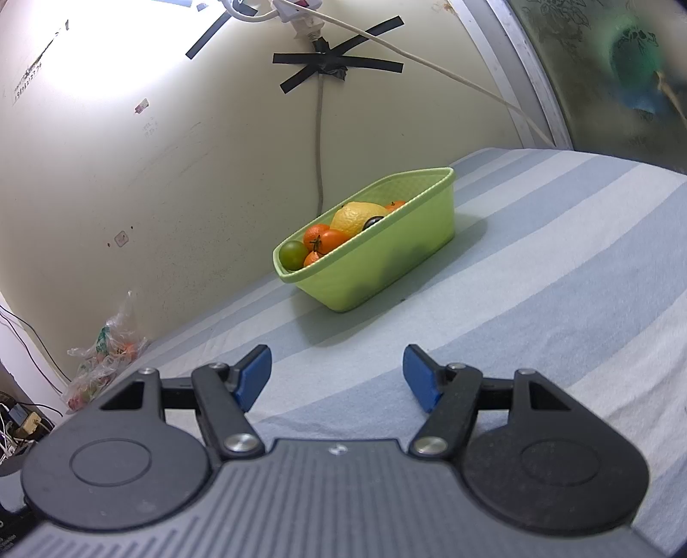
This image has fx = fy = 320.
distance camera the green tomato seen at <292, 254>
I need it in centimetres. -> Depth: 29.1 centimeters.
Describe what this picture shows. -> A two-fingered gripper is over a striped blue-grey and white cloth with a light green basket of colourful produce on it, in front of a pale wall with black tape and a cable.
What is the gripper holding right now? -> Nothing, it's empty.
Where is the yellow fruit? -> The yellow fruit is in the green basket, among other produce.
